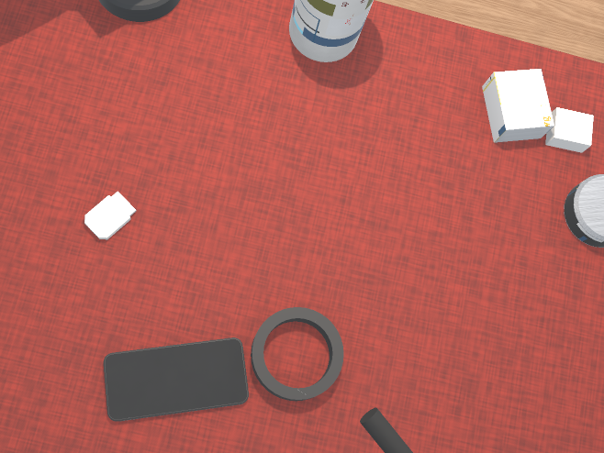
<question>Between the surface at (565, 47) and the block at (570, 130), what's closest to the camera? Answer in a sentence.</question>
<answer>For the surface at (565, 47) versus the block at (570, 130), closer to the camera is the block at (570, 130).</answer>
<question>Please tell me the depth of the can at (602, 211) as seen from the camera. Use centimetres. A rough figure will do. Answer in a sentence.</question>
<answer>The can at (602, 211) has a depth from the camera of 95 centimeters.</answer>
<question>What is the depth value of the plug at (109, 215)? Use centimetres. A rough figure will do. Answer in a sentence.</question>
<answer>Judging by eye, the plug at (109, 215) is 90 centimeters from the camera.</answer>
<question>what is distance of the surface at (594, 209) to the camera
Use centimetres. A rough figure will do. Answer in a sentence.</question>
<answer>Judging by eye, the surface at (594, 209) is 95 centimeters from the camera.</answer>
<question>I'd like to know the distance between the block at (570, 130) and the plug at (109, 215). Use centimetres. A rough figure will do. Answer in a sentence.</question>
<answer>Measured in 3D, the distance from the block at (570, 130) to the plug at (109, 215) is 56 centimeters.</answer>
